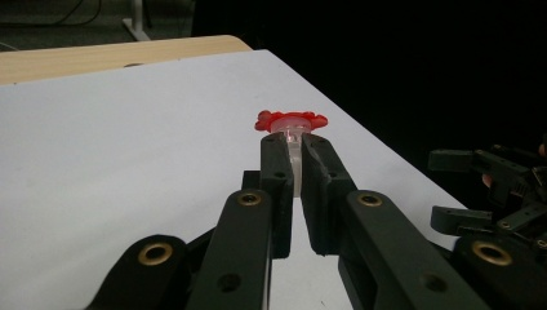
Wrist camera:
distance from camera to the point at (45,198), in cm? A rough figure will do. The depth is 23 centimeters.
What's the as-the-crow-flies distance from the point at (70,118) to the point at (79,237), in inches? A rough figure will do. Close to 6 inches.
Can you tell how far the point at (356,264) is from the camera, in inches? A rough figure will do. The depth is 3 inches.
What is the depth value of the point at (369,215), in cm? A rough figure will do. Roughly 7 centimeters from the viewpoint.
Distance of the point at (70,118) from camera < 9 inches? Nope.
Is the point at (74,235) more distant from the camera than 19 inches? Nope.
